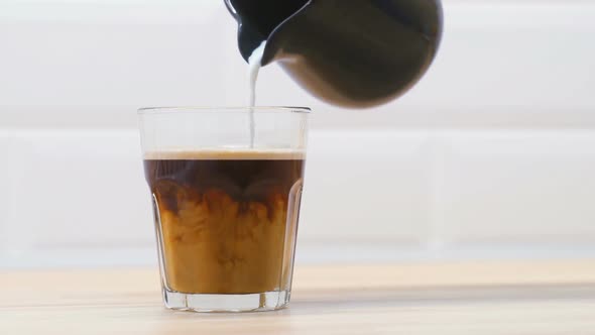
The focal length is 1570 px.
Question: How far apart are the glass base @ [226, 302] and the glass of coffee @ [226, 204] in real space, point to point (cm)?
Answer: 4.7

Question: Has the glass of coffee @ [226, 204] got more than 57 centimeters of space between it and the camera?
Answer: yes

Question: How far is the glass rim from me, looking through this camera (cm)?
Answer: 74.9

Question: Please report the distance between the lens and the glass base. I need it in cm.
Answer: 75.2

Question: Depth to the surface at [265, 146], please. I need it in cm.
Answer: 76.2

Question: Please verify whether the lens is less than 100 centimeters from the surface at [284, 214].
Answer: yes

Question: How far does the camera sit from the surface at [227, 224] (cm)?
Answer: 75.9

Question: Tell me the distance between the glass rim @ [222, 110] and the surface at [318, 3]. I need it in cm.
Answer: 7.4

